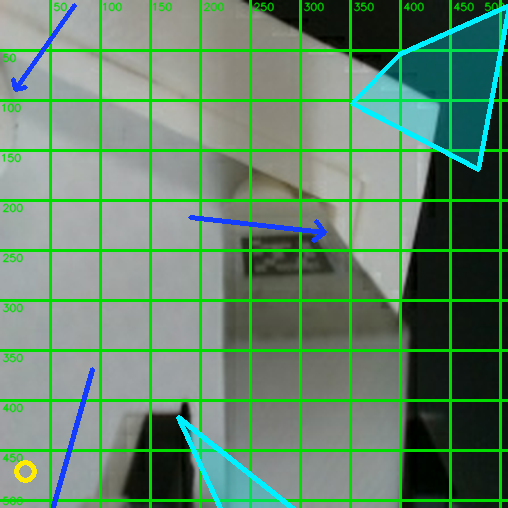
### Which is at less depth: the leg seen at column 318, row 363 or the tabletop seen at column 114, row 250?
The leg

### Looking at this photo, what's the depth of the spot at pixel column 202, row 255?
5.9 inches

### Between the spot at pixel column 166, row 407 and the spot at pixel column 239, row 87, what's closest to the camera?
The spot at pixel column 239, row 87

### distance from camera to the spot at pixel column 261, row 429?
2.4 inches

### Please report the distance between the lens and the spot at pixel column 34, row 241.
5.7 inches

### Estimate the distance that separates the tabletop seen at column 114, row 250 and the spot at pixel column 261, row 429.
4.2 inches

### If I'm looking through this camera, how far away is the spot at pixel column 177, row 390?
6.2 inches

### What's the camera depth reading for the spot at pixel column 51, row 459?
6.3 inches

